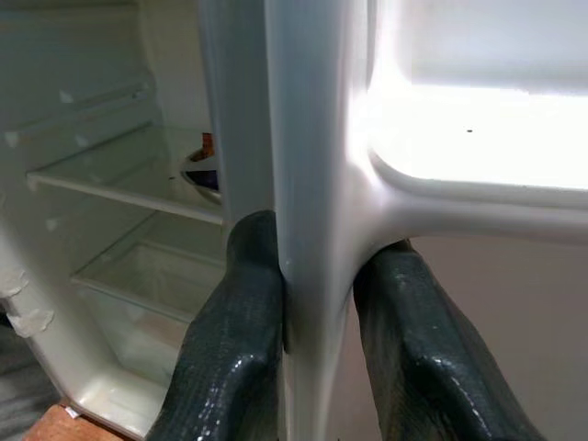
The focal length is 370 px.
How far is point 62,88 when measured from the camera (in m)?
0.49

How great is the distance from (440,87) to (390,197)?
0.168 ft

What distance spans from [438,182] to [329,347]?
0.04 meters

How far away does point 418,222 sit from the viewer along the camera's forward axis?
0.230ft

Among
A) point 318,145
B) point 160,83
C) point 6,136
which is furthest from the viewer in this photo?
point 160,83

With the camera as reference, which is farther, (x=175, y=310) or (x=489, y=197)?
(x=175, y=310)

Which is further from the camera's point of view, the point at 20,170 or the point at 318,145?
the point at 20,170

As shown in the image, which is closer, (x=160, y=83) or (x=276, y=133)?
(x=276, y=133)

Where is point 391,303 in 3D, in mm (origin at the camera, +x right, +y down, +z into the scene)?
(17, 16, 65)

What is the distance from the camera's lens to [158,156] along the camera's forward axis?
67.1 cm

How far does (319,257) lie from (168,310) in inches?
19.95

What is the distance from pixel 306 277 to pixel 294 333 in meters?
0.01

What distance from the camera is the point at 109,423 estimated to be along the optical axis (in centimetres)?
61.6

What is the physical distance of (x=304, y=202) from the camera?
0.07 meters

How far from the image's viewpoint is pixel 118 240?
63.6 centimetres

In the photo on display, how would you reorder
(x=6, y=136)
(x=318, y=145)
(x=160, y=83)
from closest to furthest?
(x=318, y=145) < (x=6, y=136) < (x=160, y=83)

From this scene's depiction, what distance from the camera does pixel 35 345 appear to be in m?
0.55

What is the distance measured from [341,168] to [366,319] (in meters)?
0.03

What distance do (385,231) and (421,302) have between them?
0.050 ft

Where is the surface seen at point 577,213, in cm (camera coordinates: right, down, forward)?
(4.9, 0.0, 6.3)

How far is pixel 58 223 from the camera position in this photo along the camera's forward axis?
52.9 centimetres

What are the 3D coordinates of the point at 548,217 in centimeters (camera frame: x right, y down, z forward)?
(4.5, 0.0, 6.4)

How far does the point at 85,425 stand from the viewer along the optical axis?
0.65 metres
